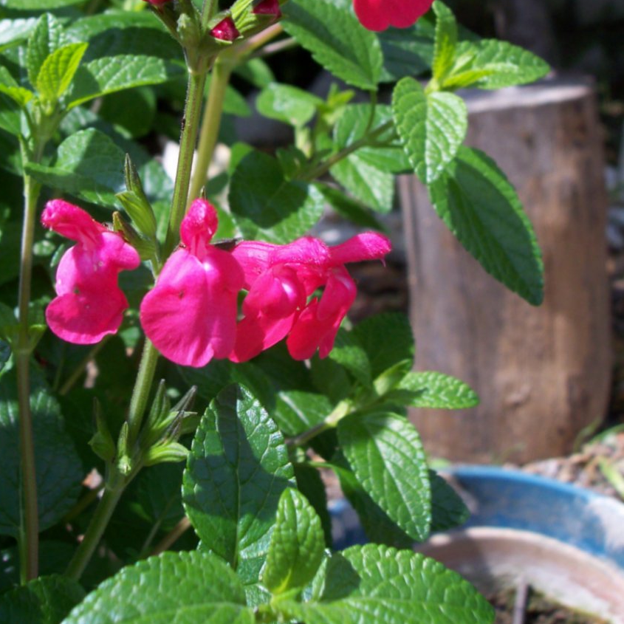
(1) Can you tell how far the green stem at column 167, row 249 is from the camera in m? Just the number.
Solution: 0.225
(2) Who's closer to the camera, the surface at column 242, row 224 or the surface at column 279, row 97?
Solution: surface at column 242, row 224
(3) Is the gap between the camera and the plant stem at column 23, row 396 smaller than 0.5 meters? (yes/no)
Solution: yes
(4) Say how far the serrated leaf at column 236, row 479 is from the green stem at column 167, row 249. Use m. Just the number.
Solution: 0.038
